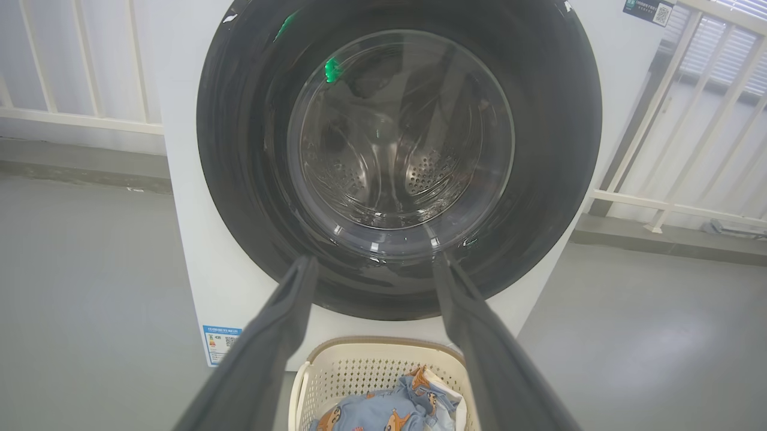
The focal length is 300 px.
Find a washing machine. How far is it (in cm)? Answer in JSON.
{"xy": [390, 124], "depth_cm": 39.8}
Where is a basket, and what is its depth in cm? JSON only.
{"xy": [355, 366], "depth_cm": 52.0}
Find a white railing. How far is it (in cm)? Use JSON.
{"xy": [99, 121], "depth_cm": 104.2}
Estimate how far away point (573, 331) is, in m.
0.81
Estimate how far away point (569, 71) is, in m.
0.31
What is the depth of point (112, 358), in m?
0.54
